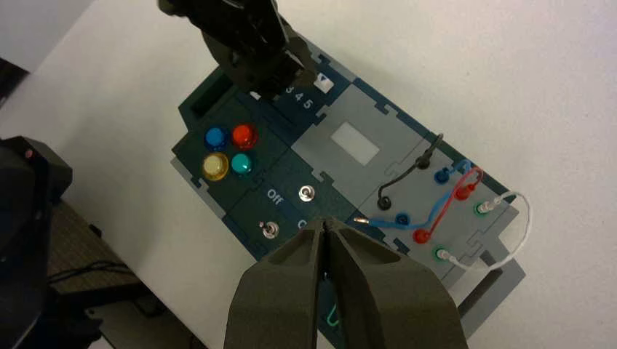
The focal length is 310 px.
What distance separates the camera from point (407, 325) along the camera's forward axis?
0.069 meters

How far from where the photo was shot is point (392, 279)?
79mm

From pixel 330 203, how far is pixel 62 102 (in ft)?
1.726

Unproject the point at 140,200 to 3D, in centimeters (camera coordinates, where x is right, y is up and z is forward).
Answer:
(-24.7, -4.1, 45.7)

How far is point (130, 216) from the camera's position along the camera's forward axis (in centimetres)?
45.4

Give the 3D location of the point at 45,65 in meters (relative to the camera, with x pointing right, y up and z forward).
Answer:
(-0.486, 0.199, 0.569)

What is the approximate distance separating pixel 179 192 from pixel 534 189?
1.509ft

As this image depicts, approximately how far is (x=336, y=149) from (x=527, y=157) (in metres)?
0.237

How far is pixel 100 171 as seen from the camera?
0.483 m

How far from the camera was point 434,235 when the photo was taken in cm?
28.6

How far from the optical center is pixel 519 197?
35.9cm

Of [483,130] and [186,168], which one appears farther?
[483,130]

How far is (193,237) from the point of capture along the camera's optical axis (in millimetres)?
426

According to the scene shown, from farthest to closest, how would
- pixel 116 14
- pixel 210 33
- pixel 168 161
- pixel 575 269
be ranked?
pixel 116 14 → pixel 168 161 → pixel 575 269 → pixel 210 33

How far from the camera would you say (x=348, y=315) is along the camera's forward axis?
0.105 metres

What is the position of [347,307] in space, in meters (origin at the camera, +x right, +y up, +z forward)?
(0.013, -0.045, 0.104)

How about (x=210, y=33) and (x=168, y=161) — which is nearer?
(x=210, y=33)

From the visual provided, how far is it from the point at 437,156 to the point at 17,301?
480 millimetres

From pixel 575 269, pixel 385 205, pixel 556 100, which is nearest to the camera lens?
pixel 385 205

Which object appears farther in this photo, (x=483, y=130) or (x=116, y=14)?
(x=116, y=14)

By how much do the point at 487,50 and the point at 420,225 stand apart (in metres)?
0.283

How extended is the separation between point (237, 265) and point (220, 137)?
173 mm

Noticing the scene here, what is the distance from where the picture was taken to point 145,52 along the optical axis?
1.728ft
